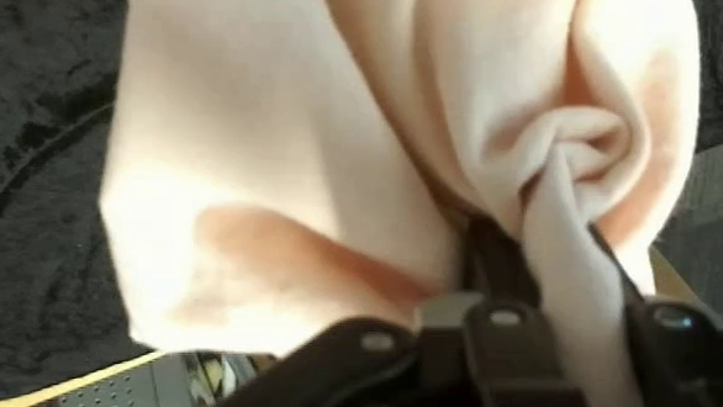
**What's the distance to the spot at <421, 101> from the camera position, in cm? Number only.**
16.4

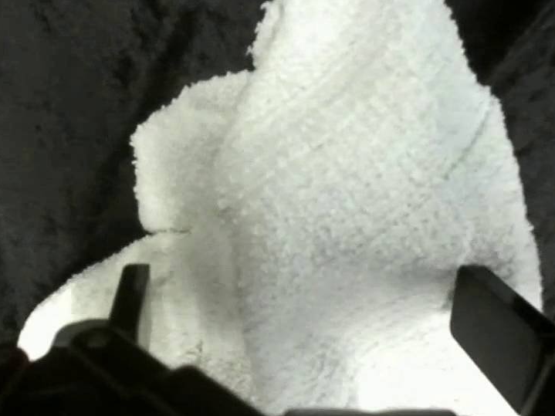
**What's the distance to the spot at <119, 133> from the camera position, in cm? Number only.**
19.1

